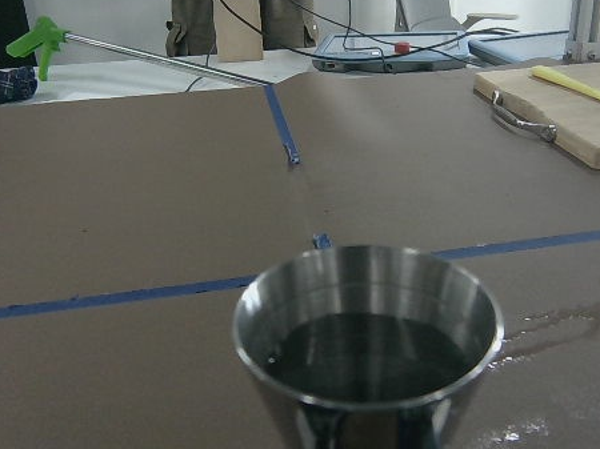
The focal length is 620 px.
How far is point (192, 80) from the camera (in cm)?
115.7
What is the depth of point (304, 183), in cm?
45.4
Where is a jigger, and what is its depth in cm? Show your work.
Position in the image: (362, 431)
Endpoints: (247, 368), (486, 368)
Span in pixels = 486 - 247 = 239 px
True span: about 5.9 cm
Distance = focal length * true span / span in pixels = 620 * 5.9 / 239 = 15.3 cm
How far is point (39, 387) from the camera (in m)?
0.268
